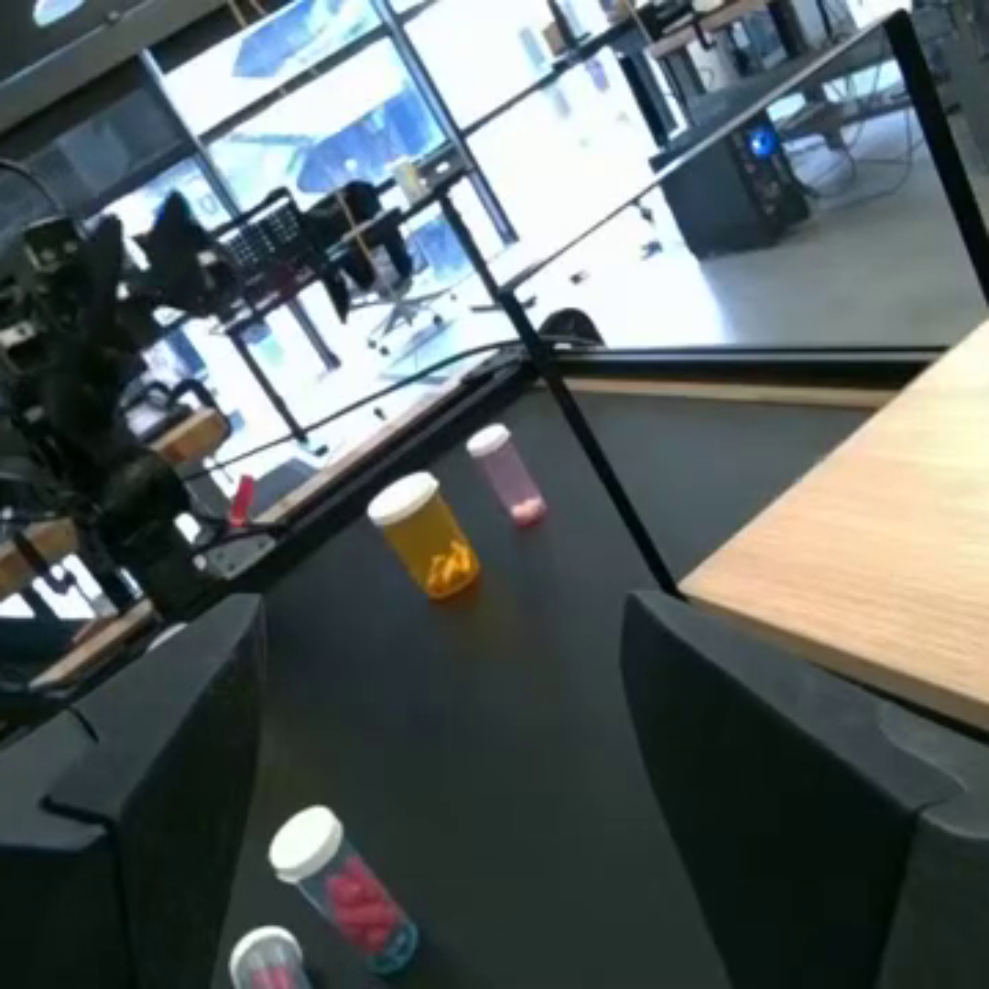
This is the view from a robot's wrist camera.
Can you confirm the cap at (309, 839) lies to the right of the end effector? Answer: no
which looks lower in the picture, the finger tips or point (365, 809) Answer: point (365, 809)
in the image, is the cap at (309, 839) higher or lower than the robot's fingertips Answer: lower
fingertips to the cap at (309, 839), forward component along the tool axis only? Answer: about 0.151 meters
